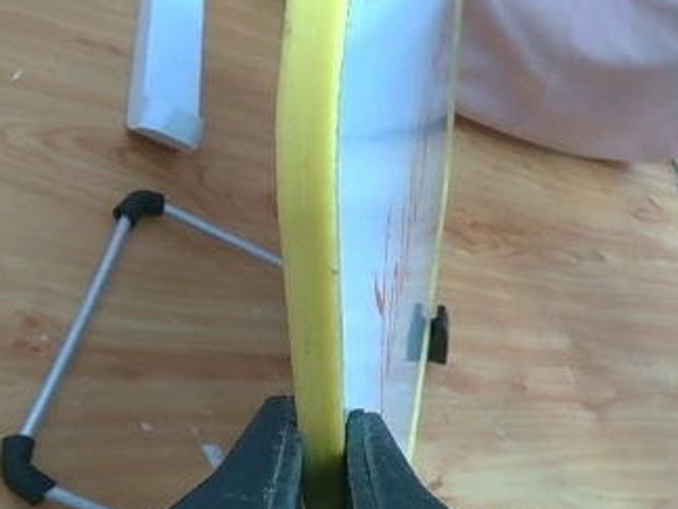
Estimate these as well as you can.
> Straight-line distance, the surface at [551, 262] to the surface at [616, 11]?
160 millimeters
> Is the surface at [5, 373] nearer to the camera than the surface at [551, 262], or the other way round?
The surface at [5, 373]
> From the camera, how far is the surface at [614, 338]?
592 millimeters
> I'd like the distance from the camera to the surface at [616, 11].
543 millimeters
> Depth reading at the surface at [597, 57]?
551 millimeters
> How much distance separates the camera from the surface at [164, 246]?
400 millimeters
> From this vantage point, how far off is the surface at [649, 342]?
618 millimeters
